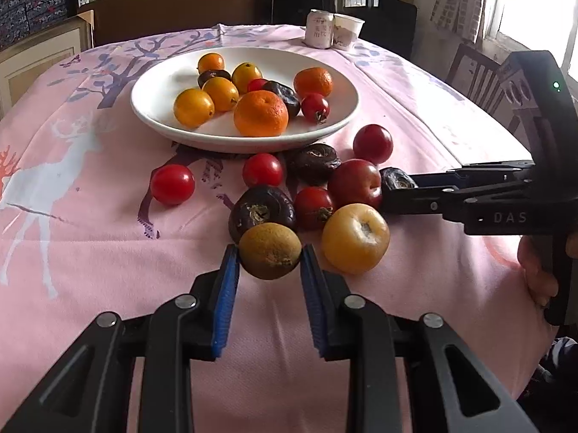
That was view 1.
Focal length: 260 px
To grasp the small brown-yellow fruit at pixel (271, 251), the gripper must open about 3 centimeters.
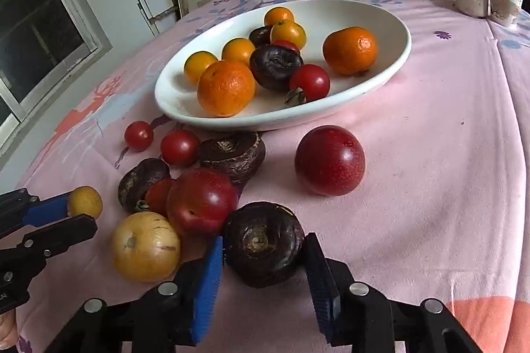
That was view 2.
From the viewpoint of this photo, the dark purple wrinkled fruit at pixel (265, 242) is 11 centimeters away.
